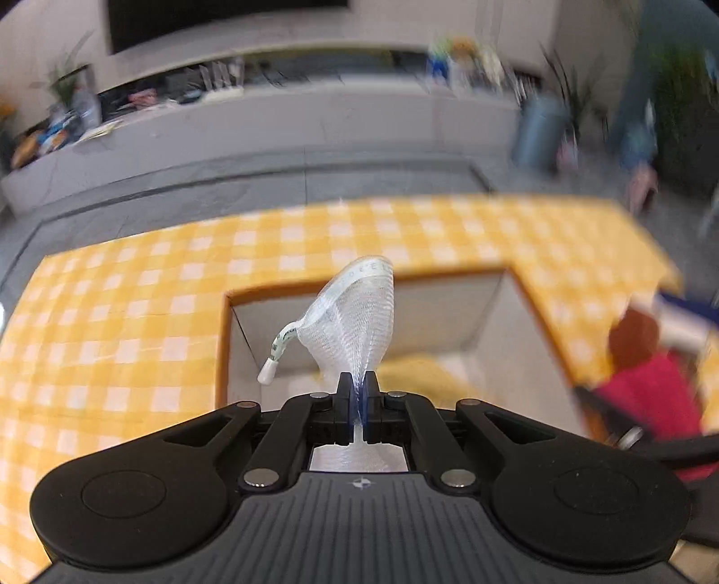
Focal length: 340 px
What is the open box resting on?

The open box is on a table covered with a cloth.

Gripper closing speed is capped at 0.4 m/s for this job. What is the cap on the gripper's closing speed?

0.4 m/s

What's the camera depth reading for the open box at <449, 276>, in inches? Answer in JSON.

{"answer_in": 9.5}

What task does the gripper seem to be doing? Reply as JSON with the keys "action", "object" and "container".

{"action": "moving into or out of a container", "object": "white mesh item", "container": "open box"}

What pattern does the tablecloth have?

The tablecloth has a yellow and white checked pattern.

